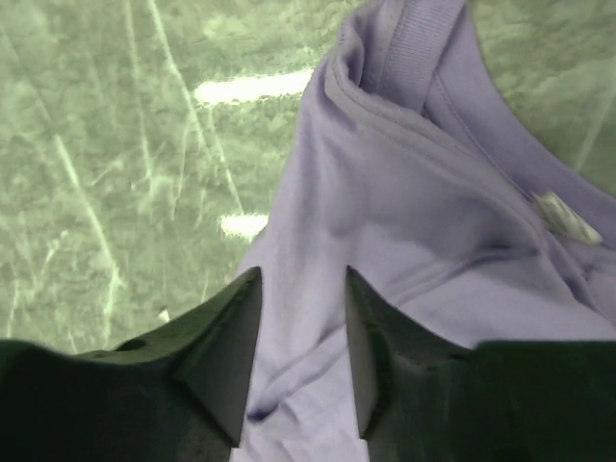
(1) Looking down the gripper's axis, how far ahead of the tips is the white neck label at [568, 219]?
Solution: The white neck label at [568, 219]: 1.7 centimetres.
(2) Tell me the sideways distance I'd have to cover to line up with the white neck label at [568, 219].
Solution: That's 10.5 centimetres to the right.
